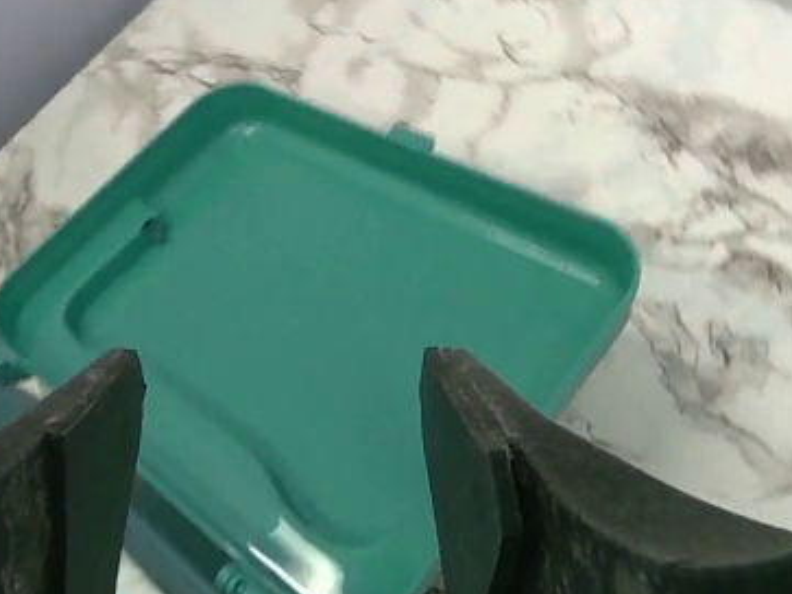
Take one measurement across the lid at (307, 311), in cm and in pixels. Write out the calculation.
Real span ≈ 16.1 cm
Endpoints: (168, 498), (428, 150)
Span in the image = √((428 - 168)² + (498 - 150)²) = 434 px
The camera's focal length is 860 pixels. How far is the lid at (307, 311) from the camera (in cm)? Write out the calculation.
Distance = focal length × real span / span in the image = 860 × 16.1 / 434 = 31.9 cm
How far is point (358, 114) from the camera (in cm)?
47.8
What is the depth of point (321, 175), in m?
0.370
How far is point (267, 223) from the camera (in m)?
0.363
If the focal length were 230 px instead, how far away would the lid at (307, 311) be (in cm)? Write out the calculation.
Distance = focal length × real span / span in the image = 230 × 16.1 / 434 = 8.5 cm
